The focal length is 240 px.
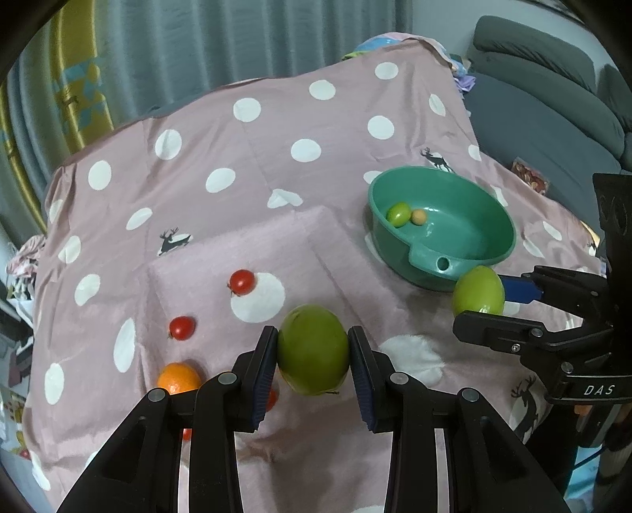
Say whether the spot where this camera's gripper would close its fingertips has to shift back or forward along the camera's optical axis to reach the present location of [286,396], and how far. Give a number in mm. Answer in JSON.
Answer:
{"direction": "forward", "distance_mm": 77}

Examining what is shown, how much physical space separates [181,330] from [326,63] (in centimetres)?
114.6

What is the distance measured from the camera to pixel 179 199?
44.6cm

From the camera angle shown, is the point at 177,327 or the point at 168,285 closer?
the point at 177,327

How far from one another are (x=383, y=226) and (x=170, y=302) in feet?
0.90

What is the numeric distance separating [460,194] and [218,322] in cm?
39.7

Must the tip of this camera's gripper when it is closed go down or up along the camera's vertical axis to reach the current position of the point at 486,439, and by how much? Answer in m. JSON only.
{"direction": "down", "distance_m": 0.016}

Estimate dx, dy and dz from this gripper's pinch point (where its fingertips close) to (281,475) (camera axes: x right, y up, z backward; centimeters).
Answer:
(-2.5, -12.4, -0.5)

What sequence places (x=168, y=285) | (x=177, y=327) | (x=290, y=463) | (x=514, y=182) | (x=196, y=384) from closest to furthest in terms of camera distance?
(x=290, y=463), (x=196, y=384), (x=177, y=327), (x=168, y=285), (x=514, y=182)

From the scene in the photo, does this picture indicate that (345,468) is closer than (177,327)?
Yes

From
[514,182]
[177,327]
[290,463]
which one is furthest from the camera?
[514,182]

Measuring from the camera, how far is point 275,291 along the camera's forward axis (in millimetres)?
291

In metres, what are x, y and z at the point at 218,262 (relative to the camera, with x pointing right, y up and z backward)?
(-0.129, 0.009, -0.310)

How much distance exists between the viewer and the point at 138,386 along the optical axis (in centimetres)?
17.9

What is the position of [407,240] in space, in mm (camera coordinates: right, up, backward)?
(92, 28, -224)

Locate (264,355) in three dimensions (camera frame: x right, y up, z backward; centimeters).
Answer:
(-2.0, -3.5, -9.2)

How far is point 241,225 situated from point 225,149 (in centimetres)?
26.8

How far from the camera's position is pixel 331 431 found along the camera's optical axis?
0.544 ft

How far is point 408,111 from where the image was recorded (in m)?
0.49

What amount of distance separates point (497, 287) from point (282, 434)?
20.7 cm

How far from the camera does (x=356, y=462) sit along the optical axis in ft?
0.48

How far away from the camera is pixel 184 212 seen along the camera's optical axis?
1.363 feet

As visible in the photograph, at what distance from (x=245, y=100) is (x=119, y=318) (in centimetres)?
53.1

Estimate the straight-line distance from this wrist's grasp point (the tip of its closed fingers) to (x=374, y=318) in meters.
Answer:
0.12

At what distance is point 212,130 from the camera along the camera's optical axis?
1.496ft

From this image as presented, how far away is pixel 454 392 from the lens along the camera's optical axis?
0.18 m

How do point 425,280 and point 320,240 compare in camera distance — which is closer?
point 425,280
